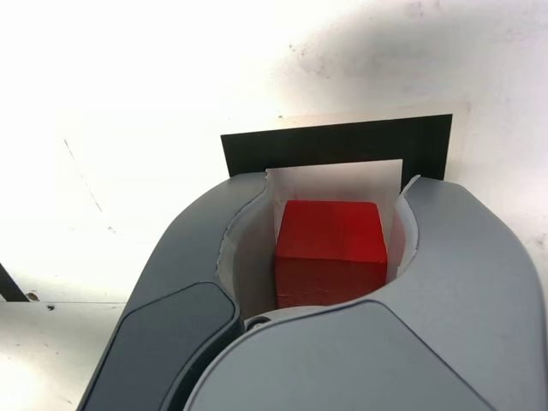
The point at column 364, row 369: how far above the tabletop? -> 0.108 m
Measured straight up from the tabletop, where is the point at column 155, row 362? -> 0.107 m
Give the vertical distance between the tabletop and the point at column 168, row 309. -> 0.095 m
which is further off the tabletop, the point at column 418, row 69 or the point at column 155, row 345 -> the point at column 155, row 345
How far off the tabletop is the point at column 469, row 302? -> 0.093 m
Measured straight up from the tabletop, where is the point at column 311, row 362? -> 0.107 m
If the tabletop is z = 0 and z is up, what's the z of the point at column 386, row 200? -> 0.000 m
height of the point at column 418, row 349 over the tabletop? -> 0.104 m
